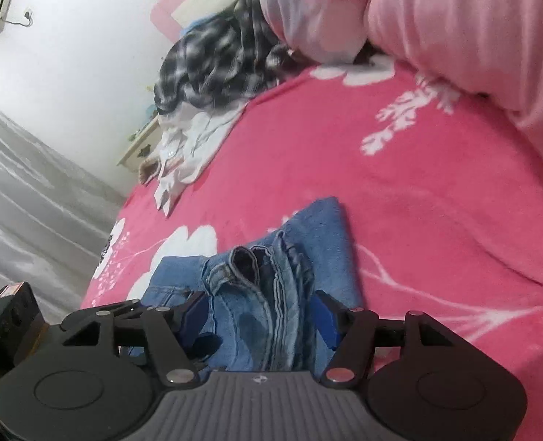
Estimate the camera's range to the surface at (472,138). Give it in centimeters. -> 15.4 centimeters
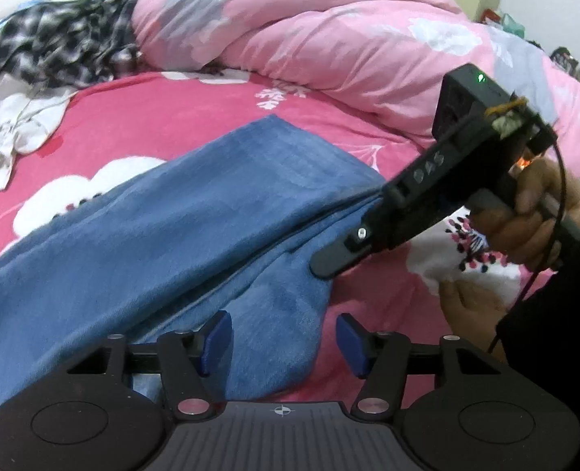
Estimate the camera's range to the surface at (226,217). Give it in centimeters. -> 24.8 centimeters
